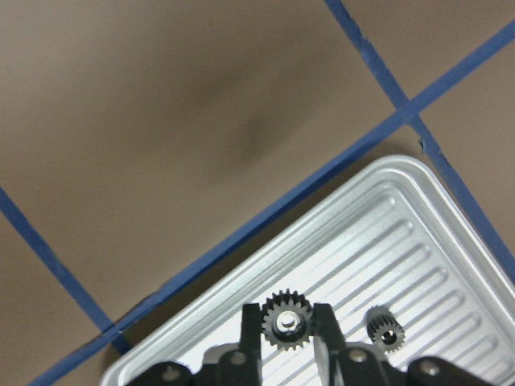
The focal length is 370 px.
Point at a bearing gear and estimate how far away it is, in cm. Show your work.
Location: (286, 313)
Opposite edges: (287, 290), (287, 350)
Size in pixels = 350 - 290 = 60 px
True size: about 2.2 cm
Depth = focal length * true size / size in pixels = 370 * 2.2 / 60 = 13.6 cm
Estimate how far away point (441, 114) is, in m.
0.24
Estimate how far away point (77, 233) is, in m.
0.24
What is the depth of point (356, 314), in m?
0.25
